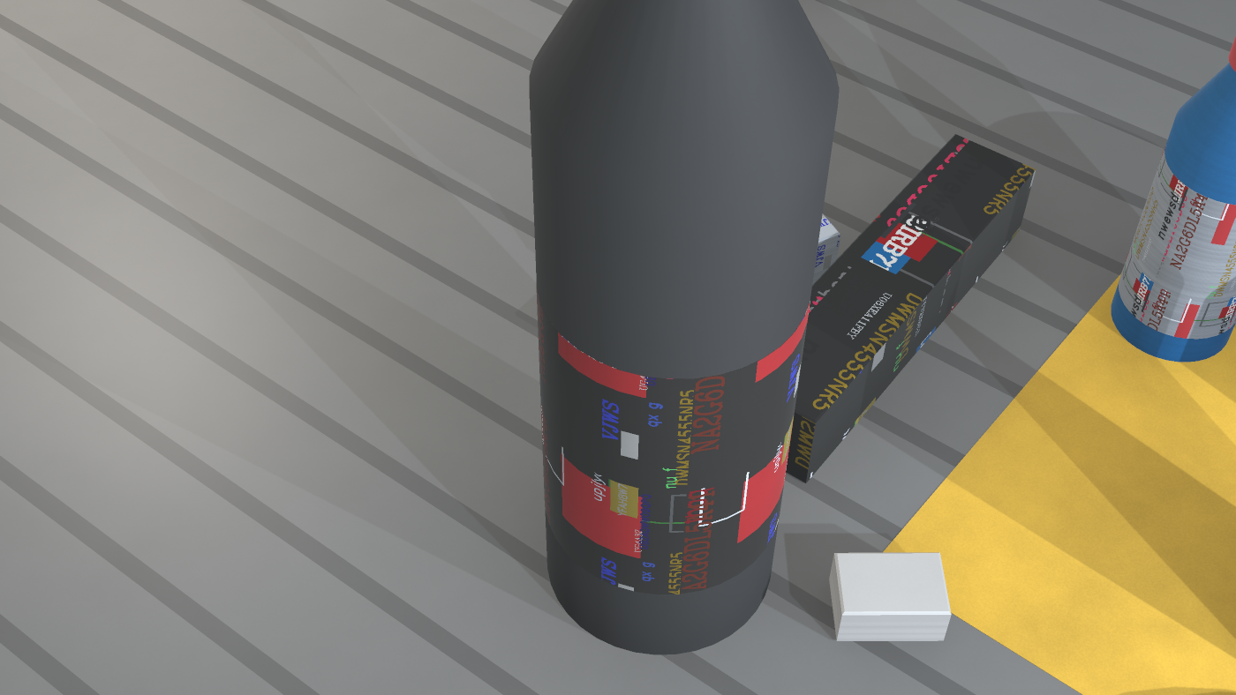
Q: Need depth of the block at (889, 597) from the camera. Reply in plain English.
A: It's about 58.4 centimeters away.
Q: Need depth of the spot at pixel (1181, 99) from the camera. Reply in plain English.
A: It's about 81.9 centimeters away.
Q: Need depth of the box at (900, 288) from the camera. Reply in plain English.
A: It's about 66.5 centimeters away.
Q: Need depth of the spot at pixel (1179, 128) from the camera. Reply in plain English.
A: It's about 63.0 centimeters away.
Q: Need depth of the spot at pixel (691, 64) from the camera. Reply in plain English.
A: It's about 40.8 centimeters away.
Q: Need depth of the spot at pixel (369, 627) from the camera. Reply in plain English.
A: It's about 59.6 centimeters away.
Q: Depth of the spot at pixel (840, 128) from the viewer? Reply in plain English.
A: Looks like 80.0 centimeters.
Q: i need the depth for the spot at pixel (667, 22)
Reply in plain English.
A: Its depth is about 40.5 centimeters.
